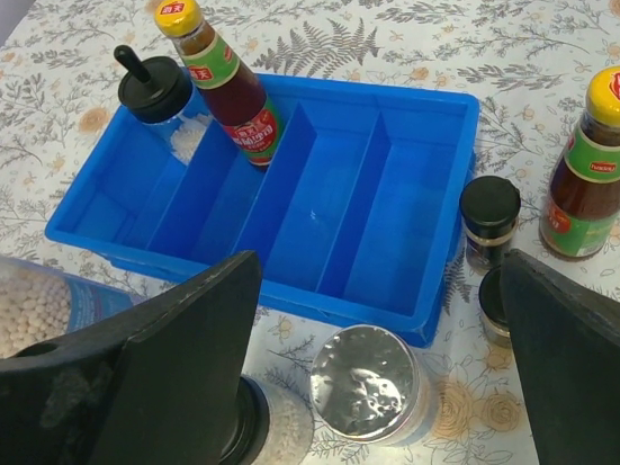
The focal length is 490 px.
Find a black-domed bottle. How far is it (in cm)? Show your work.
Pixel: (155, 94)
Opposite edges: (115, 50), (201, 134)
Span in pixels = sqrt((201 - 115)^2 + (134 - 50)^2) = 120 px
Actual span ≈ 10.5 cm
Distance = focal length * actual span / span in pixels = 490 * 10.5 / 120 = 42.9 cm
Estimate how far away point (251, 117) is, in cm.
42.9
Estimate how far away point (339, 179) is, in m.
0.485
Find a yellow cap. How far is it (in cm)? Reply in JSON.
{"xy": [178, 16], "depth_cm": 34.4}
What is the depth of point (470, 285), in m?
0.415
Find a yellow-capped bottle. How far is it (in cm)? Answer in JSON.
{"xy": [602, 161], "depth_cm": 28.4}
